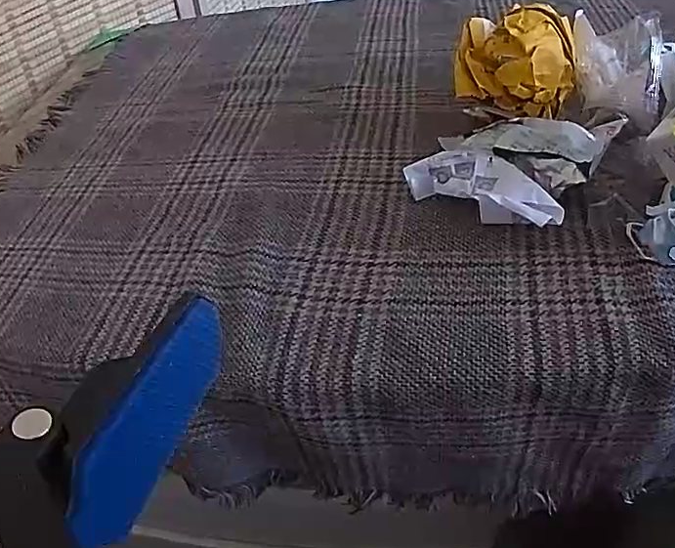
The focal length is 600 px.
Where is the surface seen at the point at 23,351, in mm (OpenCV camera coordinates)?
(-193, 57, 334)

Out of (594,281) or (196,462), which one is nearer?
(594,281)

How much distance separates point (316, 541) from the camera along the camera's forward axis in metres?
0.548

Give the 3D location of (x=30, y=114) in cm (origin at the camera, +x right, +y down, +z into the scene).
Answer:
(-34.6, -14.9, 59.0)

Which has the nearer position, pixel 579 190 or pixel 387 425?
pixel 387 425

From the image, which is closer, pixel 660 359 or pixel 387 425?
pixel 660 359

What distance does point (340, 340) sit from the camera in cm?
30.5

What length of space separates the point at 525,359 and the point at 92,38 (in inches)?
28.91

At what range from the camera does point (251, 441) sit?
32.7 cm

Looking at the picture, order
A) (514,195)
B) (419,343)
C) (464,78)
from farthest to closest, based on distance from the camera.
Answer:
(464,78) > (514,195) > (419,343)

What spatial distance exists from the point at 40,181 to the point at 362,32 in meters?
0.353

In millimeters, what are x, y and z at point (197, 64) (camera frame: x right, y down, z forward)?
(-153, -209, 594)

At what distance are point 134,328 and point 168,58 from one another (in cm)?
39.5

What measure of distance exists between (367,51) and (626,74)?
269mm

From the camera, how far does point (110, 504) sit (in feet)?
0.270

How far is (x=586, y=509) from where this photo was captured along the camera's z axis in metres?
0.353

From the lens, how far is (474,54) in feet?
1.270

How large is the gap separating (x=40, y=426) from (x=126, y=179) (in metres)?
0.402

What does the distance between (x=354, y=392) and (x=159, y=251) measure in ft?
0.552

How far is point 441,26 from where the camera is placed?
56.5cm

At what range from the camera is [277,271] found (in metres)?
0.350

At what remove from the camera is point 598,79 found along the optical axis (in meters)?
0.376

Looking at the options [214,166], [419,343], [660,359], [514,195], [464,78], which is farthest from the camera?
[214,166]
